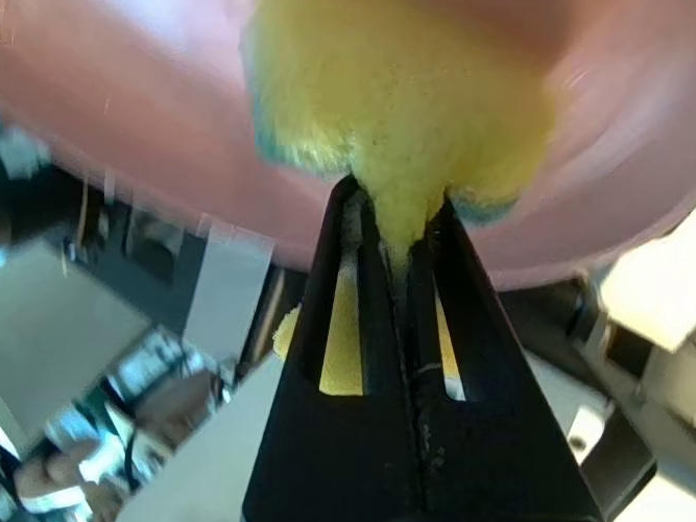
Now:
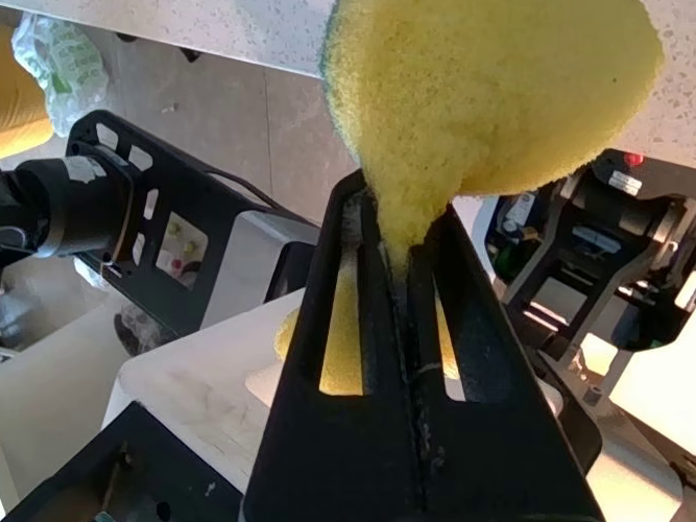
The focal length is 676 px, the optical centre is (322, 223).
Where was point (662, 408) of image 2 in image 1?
[652, 295]
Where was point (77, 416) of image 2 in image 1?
[56, 321]
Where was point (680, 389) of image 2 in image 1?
[673, 277]
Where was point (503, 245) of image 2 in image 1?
hidden
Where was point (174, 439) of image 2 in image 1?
out of view
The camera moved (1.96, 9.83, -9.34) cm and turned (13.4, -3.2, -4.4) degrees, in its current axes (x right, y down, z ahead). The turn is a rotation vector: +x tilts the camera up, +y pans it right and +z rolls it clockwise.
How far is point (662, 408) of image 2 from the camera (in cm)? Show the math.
Same point in image 1: (652, 295)
Lens distortion: small
With the camera's turn undone = (652, 295) rotated by (-13.4, 3.2, 4.4) degrees = (709, 497)
Disparity in y = 497 - 408 = 89 px
Pixels from centre = 497 - 223 = 274 px
Depth = (focal length * move down - pixels from centre * move ahead) / disparity = (676 * 9.83 - 274 * (-9.34)) / 89 = (6645.08 - (-2559.16)) / 89 = 9204.24 / 89 = 103.4 cm
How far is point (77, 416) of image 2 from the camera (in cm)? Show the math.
Same point in image 1: (56, 321)
Lens distortion: small
With the camera's turn undone = (56, 321) rotated by (-13.4, 3.2, 4.4) degrees = (71, 466)
Disparity in y = 466 - 416 = 50 px
Pixels from centre = 466 - 223 = 243 px
Depth = (focal length * move down - pixels from centre * move ahead) / disparity = (676 * 9.83 - 243 * (-9.34)) / 50 = (6645.08 - (-2269.62)) / 50 = 8914.7 / 50 = 178.3 cm
